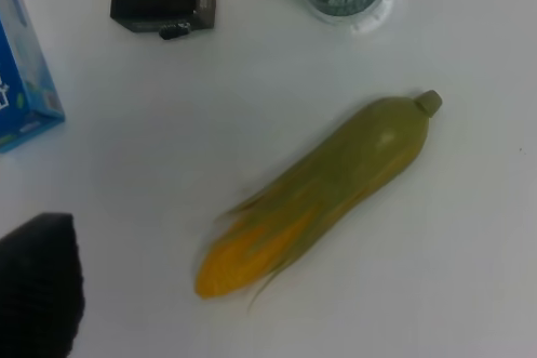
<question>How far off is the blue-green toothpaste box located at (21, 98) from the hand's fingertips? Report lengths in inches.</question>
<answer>Estimated at 15.9 inches.</answer>
